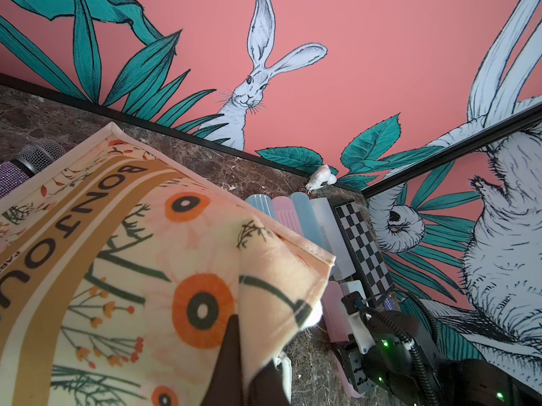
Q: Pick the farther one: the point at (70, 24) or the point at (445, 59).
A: The point at (445, 59).
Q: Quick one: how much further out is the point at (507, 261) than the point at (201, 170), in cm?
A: Approx. 19.2cm.
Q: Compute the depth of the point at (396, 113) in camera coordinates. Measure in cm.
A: Approx. 61.1cm.
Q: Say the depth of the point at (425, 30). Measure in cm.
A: Approx. 42.9cm.
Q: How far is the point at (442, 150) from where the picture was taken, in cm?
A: Approx. 79.2cm.
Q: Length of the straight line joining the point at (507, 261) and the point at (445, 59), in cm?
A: Approx. 51.9cm.
